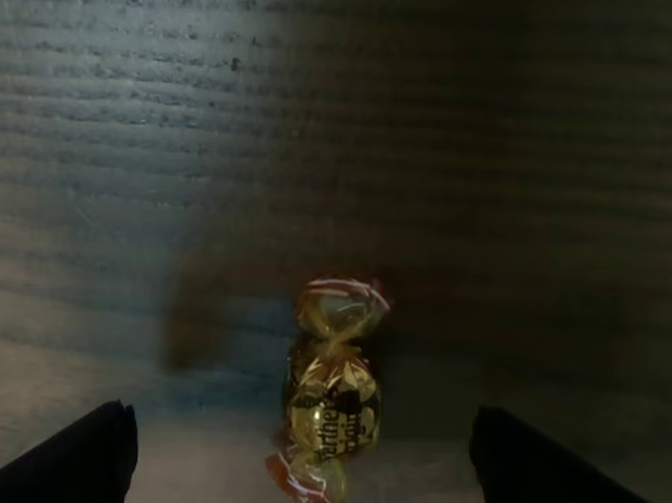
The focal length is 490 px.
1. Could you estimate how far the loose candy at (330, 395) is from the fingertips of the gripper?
0.5 cm
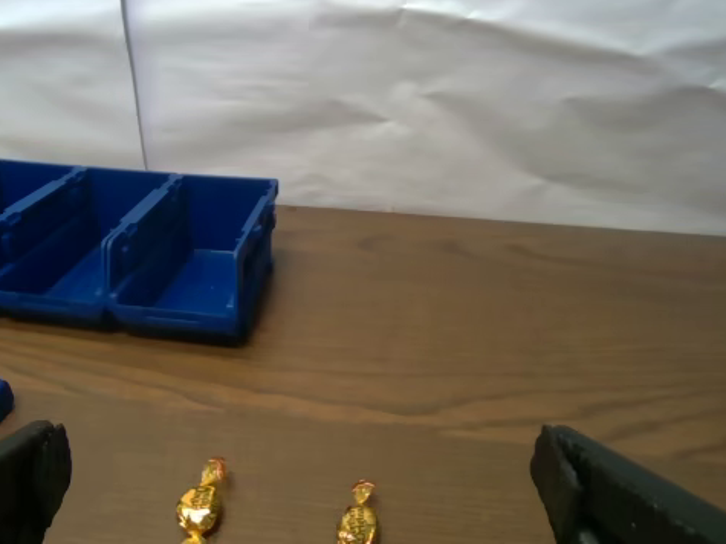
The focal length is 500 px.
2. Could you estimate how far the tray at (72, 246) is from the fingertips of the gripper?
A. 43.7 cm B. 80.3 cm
A
